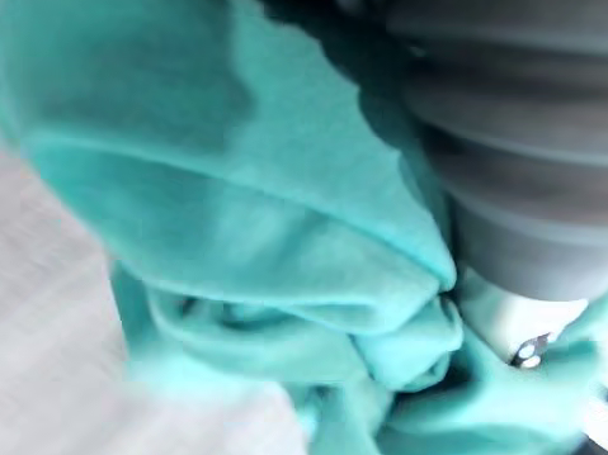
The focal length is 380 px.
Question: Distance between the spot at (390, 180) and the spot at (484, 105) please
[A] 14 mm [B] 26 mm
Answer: B

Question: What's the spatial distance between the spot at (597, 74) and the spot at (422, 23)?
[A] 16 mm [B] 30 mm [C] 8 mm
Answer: B

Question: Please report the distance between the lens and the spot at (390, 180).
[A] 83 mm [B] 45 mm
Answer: A

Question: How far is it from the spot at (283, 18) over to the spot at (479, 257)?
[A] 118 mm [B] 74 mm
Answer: B

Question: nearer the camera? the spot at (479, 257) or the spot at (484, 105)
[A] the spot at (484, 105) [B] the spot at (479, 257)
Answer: A

